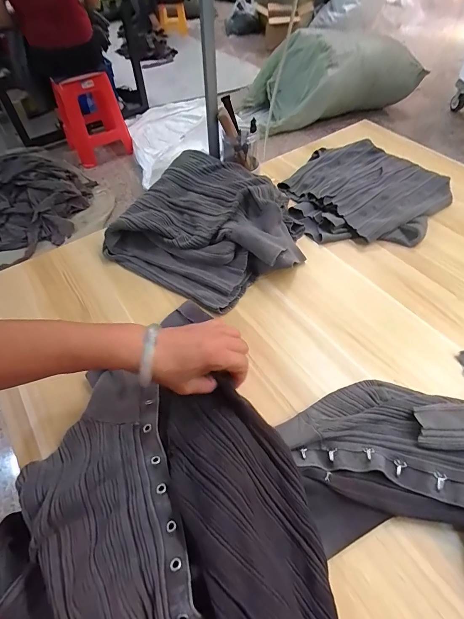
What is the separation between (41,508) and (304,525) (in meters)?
0.262

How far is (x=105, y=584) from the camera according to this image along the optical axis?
303mm

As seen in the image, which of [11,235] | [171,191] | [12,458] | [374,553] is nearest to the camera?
[374,553]

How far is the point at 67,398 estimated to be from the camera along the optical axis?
1.381 ft

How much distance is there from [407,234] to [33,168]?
6.047 feet

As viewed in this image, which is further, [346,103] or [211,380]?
[346,103]

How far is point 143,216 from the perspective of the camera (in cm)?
55.8

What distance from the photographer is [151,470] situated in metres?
0.366

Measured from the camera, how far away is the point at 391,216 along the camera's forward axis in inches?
23.30

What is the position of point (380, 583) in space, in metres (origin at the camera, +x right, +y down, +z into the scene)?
(0.140, 0.257, 0.307)

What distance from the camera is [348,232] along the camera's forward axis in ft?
1.947

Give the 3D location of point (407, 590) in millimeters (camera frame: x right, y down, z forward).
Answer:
(162, 260, 303)

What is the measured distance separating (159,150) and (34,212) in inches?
34.41

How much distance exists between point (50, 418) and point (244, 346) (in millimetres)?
266

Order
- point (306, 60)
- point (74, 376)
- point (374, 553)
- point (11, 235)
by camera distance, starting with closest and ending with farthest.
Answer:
point (374, 553), point (74, 376), point (11, 235), point (306, 60)

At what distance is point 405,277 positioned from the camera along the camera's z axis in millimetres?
556

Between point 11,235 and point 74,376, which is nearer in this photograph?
point 74,376

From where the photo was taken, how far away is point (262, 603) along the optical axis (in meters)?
0.276

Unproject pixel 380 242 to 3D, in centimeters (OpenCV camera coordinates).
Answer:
(26.6, -12.0, 58.4)

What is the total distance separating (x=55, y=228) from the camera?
1.673 metres

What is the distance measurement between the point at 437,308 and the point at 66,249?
2.120ft

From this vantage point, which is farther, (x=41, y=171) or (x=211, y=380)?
(x=41, y=171)

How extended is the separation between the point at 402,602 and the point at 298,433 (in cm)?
16.8
